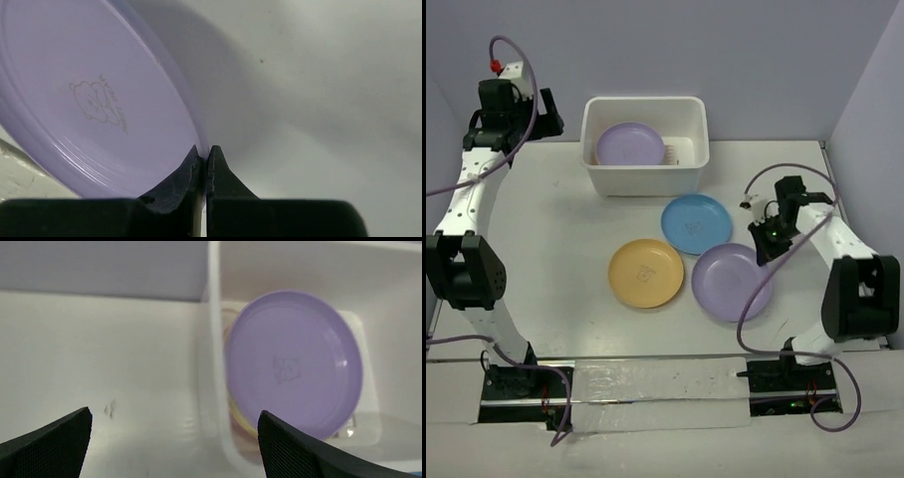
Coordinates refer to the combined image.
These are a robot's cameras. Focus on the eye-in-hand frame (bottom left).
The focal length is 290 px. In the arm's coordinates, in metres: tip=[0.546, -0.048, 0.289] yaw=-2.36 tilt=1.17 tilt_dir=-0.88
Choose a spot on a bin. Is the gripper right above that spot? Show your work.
Bin: at (215, 311)
Where the gripper would land: (142, 444)
Gap right in the picture ≈ 0.057 m
Gap up in the picture ≈ 0.121 m
Picture right, in the arm's axes = (cos(yaw), sin(yaw)) = (cos(-2.36), sin(-2.36)) = (-0.710, -0.704)
Picture up, in the arm's axes = (-sin(yaw), cos(yaw)) = (0.704, -0.710)
Move = gap right · picture right + gap up · picture up = 0.057 · (-0.710, -0.704) + 0.121 · (0.704, -0.710) = (0.045, -0.126) m
Target = tip + move = (0.546, -0.048) + (0.045, -0.126) = (0.591, -0.174) m
Distance to move = √(0.045² + (-0.126)²) = 0.134 m
Lined up (within 0.02 m)? 0.134 ≥ 0.02, so no
